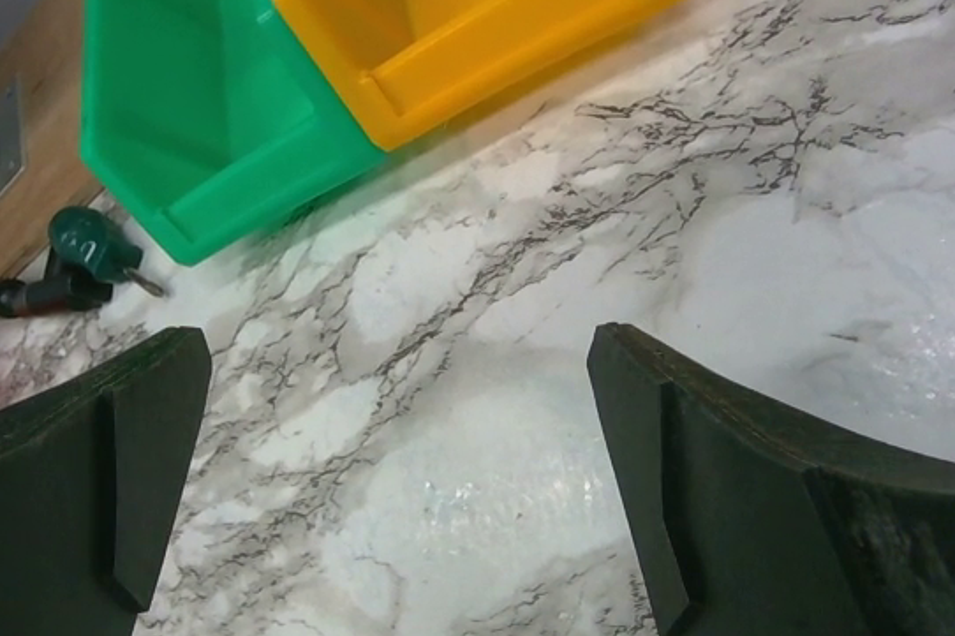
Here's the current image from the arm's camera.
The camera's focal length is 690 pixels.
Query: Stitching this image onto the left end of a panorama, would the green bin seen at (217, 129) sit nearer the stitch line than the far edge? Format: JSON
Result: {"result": "no"}
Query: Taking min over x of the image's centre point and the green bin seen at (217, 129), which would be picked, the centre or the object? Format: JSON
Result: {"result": "the object"}
